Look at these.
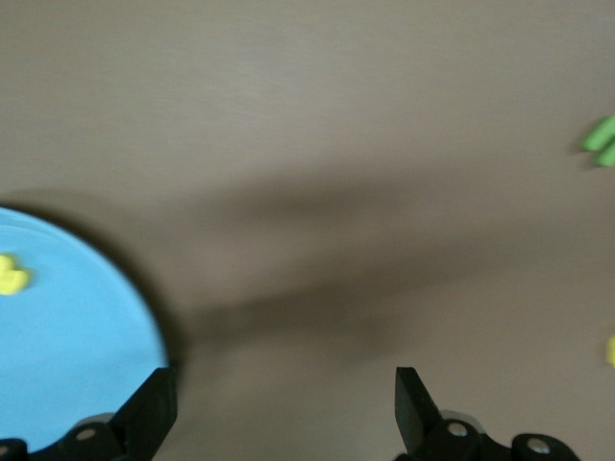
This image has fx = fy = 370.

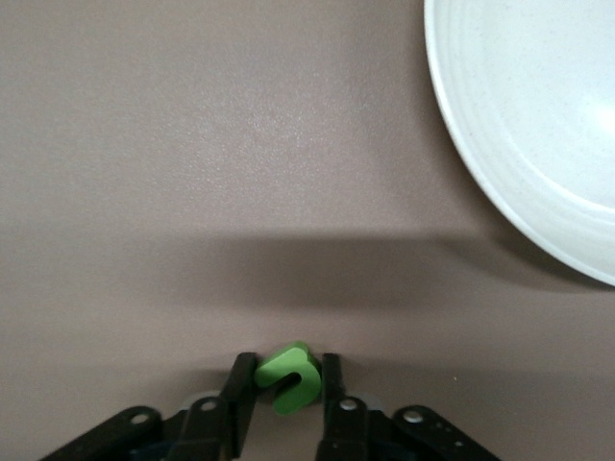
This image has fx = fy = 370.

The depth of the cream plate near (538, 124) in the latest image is 14.2 cm.
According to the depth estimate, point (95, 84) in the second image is 14.7 cm from the camera.
